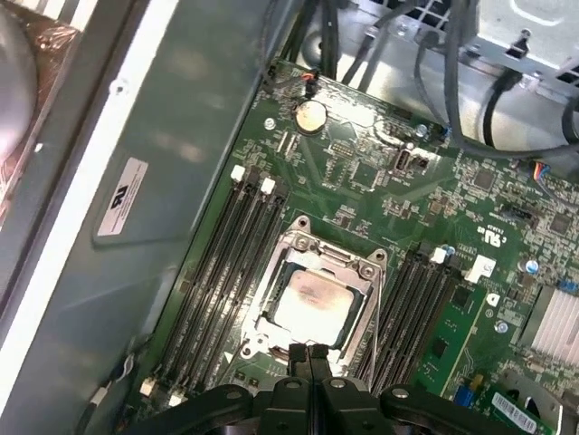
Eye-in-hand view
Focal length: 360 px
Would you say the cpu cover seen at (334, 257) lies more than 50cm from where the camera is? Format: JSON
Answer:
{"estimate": false}
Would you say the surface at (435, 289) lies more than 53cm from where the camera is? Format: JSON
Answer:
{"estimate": false}
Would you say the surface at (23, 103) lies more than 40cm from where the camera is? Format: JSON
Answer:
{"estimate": false}
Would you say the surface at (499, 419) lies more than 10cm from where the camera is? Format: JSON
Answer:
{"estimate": true}
